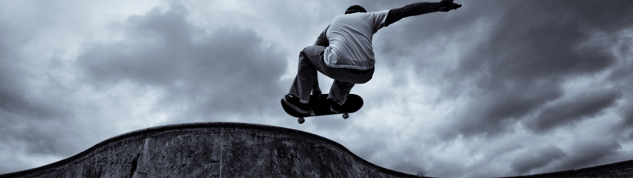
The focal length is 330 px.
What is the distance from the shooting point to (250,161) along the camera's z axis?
7928 mm

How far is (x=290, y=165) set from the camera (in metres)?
8.32

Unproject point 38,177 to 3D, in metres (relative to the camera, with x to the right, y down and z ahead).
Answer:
(-7.04, 2.23, 8.31)

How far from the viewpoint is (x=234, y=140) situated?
8191mm

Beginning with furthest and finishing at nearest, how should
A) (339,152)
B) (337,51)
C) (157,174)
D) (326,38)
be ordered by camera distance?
1. (339,152)
2. (157,174)
3. (326,38)
4. (337,51)

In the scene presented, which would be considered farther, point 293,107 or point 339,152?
point 339,152

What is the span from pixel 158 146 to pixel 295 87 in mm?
5510

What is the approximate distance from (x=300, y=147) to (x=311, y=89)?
5501mm

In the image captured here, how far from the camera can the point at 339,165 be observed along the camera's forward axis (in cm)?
954

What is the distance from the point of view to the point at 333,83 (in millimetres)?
3817

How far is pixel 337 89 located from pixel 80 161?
304 inches

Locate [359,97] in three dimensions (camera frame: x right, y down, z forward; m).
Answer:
(0.55, 0.11, 4.29)

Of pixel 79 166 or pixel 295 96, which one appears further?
pixel 79 166

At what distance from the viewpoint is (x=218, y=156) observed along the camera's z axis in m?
7.73

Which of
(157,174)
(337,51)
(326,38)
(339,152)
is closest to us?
(337,51)

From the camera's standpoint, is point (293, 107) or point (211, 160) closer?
point (293, 107)

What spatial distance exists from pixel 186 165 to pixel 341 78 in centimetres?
561

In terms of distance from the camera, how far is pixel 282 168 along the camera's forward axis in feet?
26.7

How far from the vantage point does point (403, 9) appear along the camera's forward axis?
3.22 m

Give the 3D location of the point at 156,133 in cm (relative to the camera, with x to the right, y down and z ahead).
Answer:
(-385, 108, 796)

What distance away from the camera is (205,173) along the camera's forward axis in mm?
7395

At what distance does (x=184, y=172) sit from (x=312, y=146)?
3389mm

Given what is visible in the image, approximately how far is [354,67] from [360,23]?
1.82 feet
